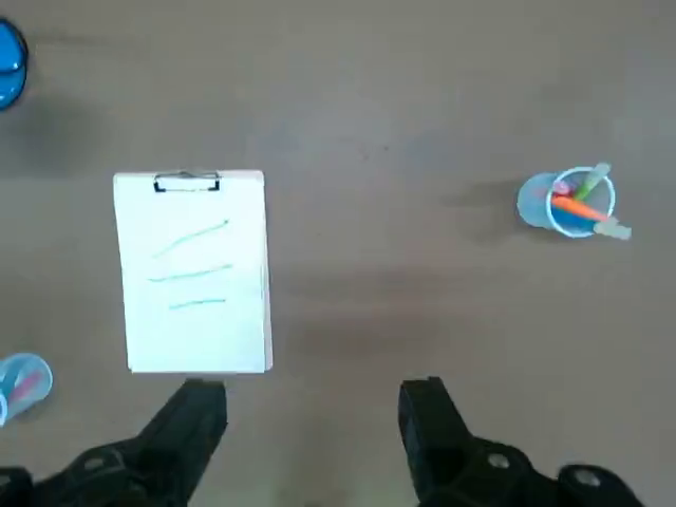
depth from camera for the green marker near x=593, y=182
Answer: approx. 51.7 centimeters
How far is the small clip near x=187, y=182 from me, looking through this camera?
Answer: approx. 59.6 centimeters
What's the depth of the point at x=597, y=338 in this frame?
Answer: approx. 65.2 centimeters
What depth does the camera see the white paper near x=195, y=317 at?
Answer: approx. 63.0 centimeters
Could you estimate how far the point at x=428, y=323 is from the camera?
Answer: approx. 64.3 centimeters
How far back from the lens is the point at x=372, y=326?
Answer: approx. 64.2 centimeters
